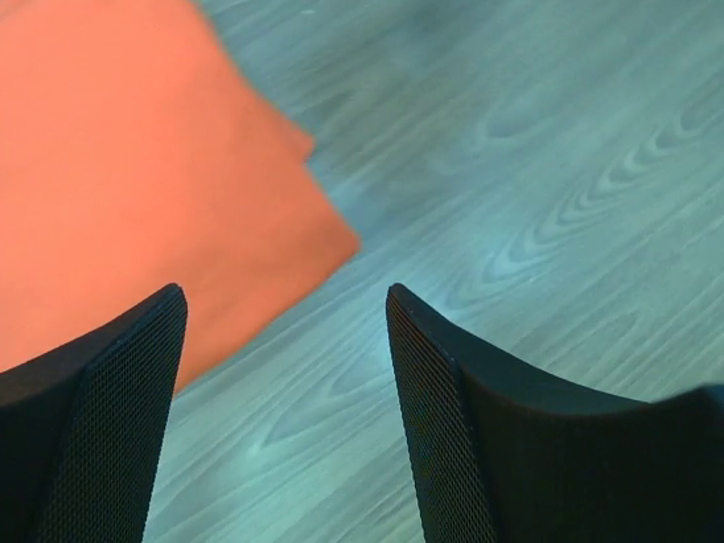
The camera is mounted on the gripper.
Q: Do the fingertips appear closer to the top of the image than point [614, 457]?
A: Yes.
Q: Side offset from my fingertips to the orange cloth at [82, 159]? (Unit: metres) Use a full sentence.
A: Laterally, the orange cloth at [82, 159] lies away from the gripper tips by 0.103 m left.
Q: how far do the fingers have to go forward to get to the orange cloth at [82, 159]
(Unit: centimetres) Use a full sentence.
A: In the pointing direction, the distance still to close between the jaws and the orange cloth at [82, 159] is 10.6 cm.
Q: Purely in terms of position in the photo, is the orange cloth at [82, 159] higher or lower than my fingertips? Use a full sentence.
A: The orange cloth at [82, 159] is higher in the photo.
